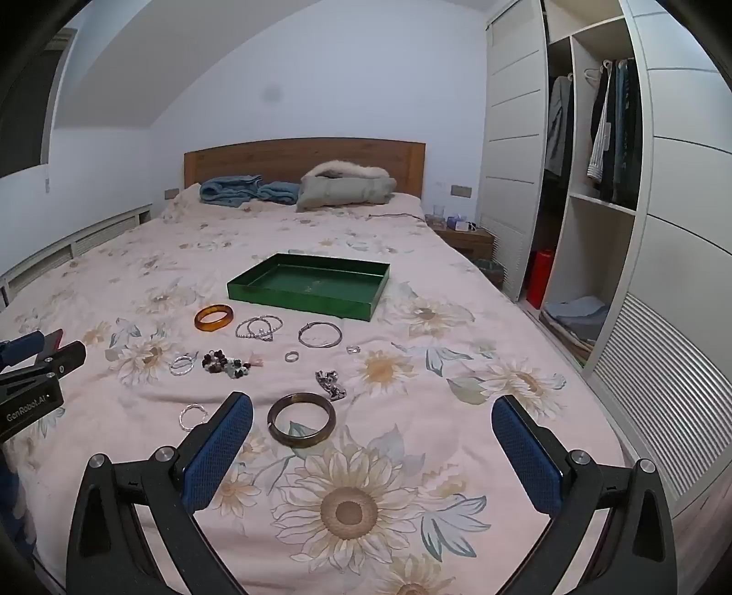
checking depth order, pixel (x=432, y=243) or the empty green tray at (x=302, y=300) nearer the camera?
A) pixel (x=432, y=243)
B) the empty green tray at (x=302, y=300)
B) the empty green tray at (x=302, y=300)

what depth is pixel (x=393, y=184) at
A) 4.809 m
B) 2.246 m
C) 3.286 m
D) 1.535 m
D) 1.535 m

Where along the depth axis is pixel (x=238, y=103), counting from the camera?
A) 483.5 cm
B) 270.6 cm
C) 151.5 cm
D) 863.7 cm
C) 151.5 cm

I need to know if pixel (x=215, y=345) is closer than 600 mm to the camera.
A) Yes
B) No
A) Yes

